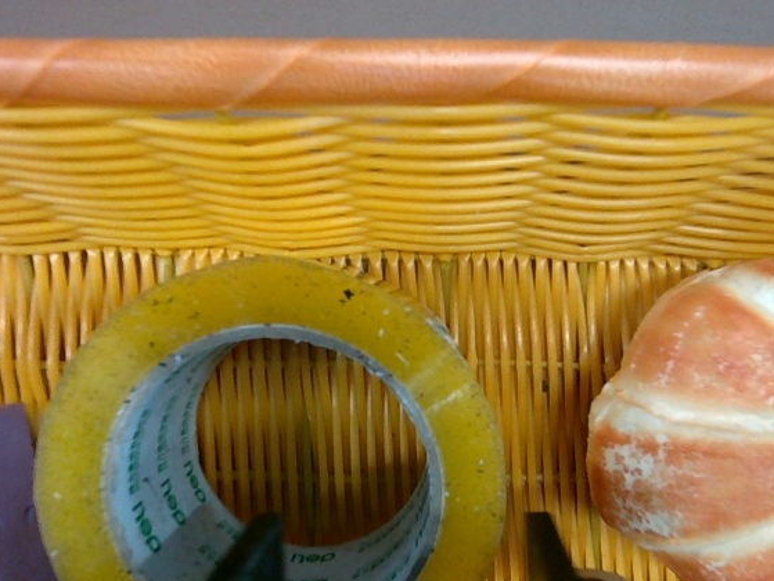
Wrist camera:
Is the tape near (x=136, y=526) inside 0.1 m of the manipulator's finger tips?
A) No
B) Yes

B

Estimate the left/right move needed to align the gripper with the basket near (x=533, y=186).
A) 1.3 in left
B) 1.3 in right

B

